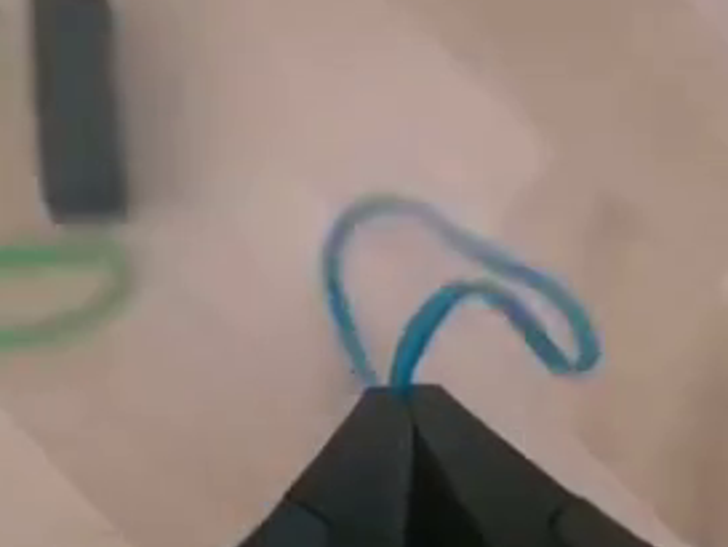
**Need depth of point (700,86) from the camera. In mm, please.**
The camera is 217 millimetres from point (700,86).

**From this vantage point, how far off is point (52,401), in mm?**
Roughly 205 millimetres.

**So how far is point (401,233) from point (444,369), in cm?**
~3.4 centimetres

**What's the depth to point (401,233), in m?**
0.211 metres, roughly.

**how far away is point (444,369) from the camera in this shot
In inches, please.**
8.2 inches or so.

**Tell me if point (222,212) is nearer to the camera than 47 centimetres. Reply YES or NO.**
YES

